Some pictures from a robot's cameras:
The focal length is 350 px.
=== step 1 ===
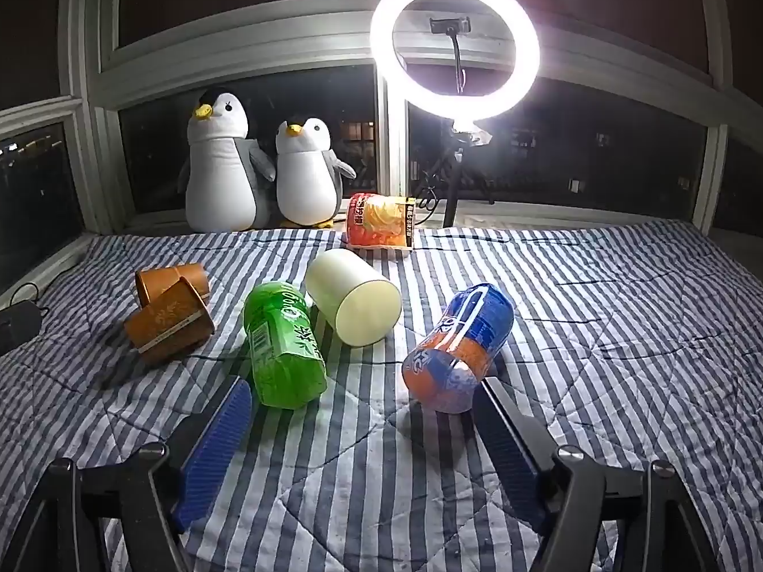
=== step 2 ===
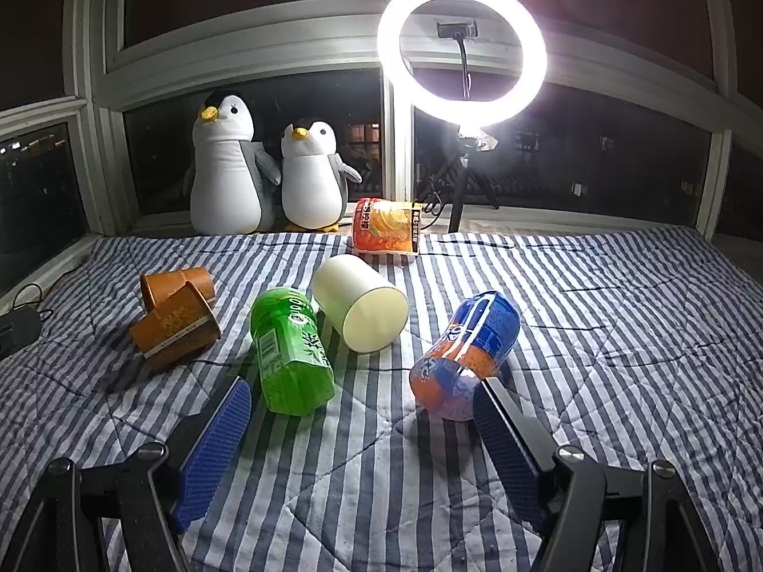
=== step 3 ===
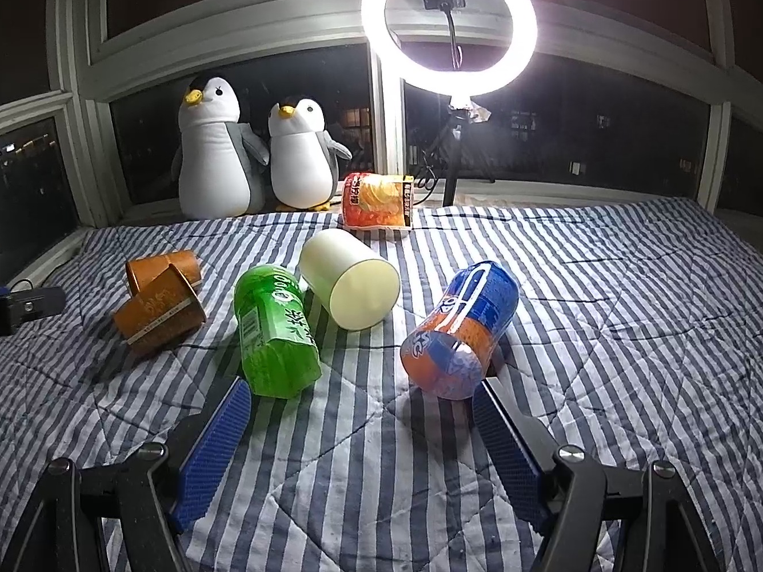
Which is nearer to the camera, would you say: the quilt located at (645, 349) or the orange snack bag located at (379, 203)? The quilt.
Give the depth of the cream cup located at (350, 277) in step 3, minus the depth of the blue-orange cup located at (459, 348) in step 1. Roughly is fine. 0.05m.
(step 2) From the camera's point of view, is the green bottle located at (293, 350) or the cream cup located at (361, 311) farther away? The cream cup.
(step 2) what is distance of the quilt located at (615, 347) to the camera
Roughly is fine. 0.33m.
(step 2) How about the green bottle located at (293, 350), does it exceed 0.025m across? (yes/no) Yes.
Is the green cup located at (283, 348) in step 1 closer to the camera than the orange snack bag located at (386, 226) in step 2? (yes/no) Yes.
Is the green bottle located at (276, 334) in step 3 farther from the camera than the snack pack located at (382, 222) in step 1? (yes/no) No.
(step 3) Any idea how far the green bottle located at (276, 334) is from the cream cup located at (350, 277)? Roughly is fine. 0.09m.
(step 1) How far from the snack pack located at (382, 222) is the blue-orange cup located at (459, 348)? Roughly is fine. 0.29m.
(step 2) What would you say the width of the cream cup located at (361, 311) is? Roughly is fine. 0.07m.
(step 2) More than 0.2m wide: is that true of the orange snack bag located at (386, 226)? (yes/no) No.
